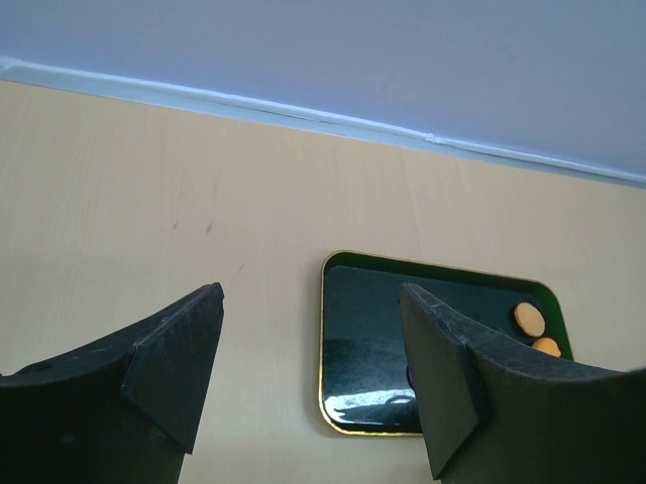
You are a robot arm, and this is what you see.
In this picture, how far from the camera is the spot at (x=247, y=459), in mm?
330 mm

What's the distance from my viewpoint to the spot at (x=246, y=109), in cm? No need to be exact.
51 cm

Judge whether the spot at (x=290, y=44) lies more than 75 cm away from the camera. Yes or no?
no

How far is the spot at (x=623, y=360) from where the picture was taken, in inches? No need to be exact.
20 in

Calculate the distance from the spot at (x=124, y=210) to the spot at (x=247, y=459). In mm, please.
262 mm

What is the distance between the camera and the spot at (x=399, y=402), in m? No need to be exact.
0.39 m

